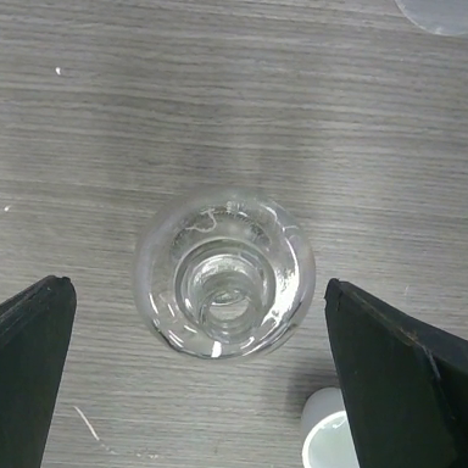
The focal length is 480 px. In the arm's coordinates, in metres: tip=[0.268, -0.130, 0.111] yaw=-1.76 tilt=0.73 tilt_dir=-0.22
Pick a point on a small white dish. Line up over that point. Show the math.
Small white dish: pixel (333, 455)
Where the gripper would land: (196, 264)
Offset right in the picture ≈ 0.069 m
Offset up in the picture ≈ -0.107 m
Picture right, in the arm's axes = (cos(yaw), sin(yaw)) = (cos(-1.76), sin(-1.76)) = (-0.188, -0.982)
Picture up, in the arm's axes = (-sin(yaw), cos(yaw)) = (0.982, -0.188)
Move = offset right × picture right + offset up × picture up = 0.069 × (-0.188, -0.982) + (-0.107) × (0.982, -0.188) = (-0.118, -0.048) m
New position = tip + move = (0.268, -0.130) + (-0.118, -0.048) = (0.150, -0.178) m
Length of the move = √((-0.118)² + (-0.048)²) = 0.127 m
Already lined up (within 0.02 m)? 0.127 ≥ 0.02, so no
